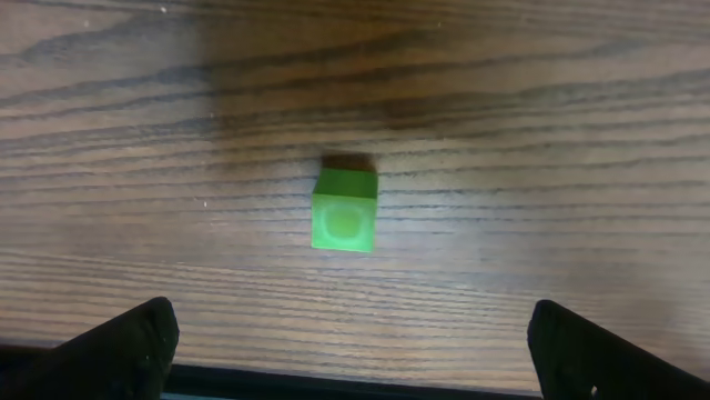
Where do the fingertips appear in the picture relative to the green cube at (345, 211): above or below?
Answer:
below
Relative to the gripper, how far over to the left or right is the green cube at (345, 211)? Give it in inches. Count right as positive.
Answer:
-0.2
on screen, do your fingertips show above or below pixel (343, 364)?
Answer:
above
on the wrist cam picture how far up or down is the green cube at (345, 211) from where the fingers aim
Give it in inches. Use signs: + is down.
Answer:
-0.1
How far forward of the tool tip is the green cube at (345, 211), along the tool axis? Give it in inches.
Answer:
2.1
